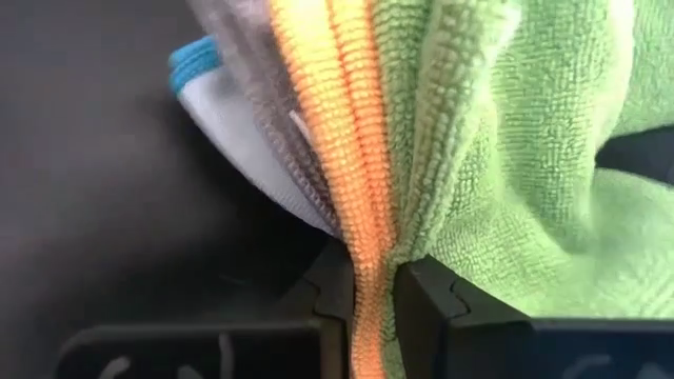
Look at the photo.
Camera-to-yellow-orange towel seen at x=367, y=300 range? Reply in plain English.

The yellow-orange towel seen at x=367, y=300 is at a depth of 9.2 cm.

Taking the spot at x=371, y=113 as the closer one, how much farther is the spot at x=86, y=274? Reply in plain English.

The depth of the spot at x=86, y=274 exceeds that of the spot at x=371, y=113 by 2.1 cm.

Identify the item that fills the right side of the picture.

It is a light green terry cloth or towel.

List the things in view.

Several colored cloths, black gripper jaws, dark surface.

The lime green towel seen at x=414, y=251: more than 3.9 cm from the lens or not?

yes

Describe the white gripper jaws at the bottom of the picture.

The gripper jaws are black, not white.

